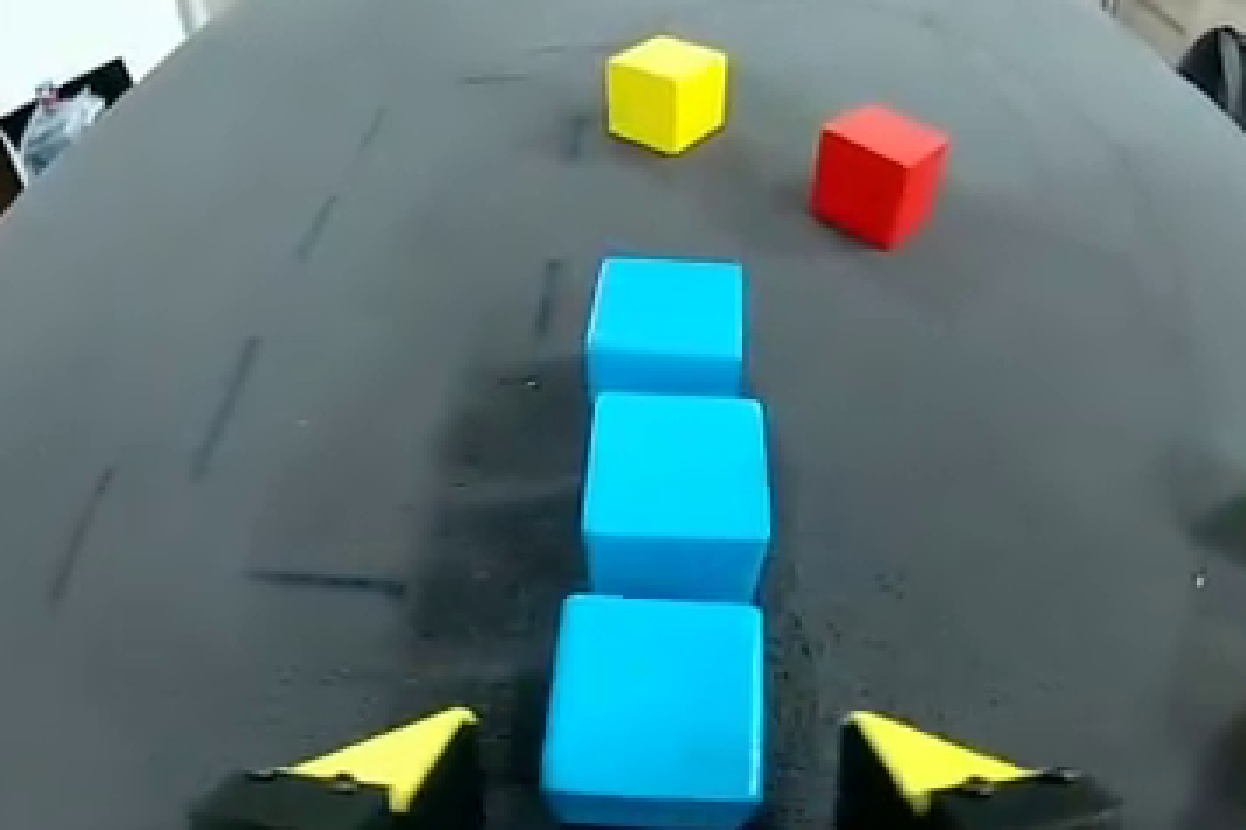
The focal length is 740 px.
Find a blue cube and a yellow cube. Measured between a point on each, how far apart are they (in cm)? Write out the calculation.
Blue cube: pixel (659, 677), depth ≈ 10.0 cm
Yellow cube: pixel (666, 82), depth ≈ 22.1 cm
Gap in the image plane ≈ 15.2 cm
Depth gap = 22.1 − 10.0 = 12.1 cm
Distance = √(gap in the image plane² + depth gap²) = √(15.2² + 12.1²) = 19.4 cm
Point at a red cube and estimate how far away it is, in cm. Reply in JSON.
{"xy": [876, 183], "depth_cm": 19.8}
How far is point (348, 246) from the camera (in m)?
0.21
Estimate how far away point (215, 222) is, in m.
0.23
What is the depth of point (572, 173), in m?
0.23
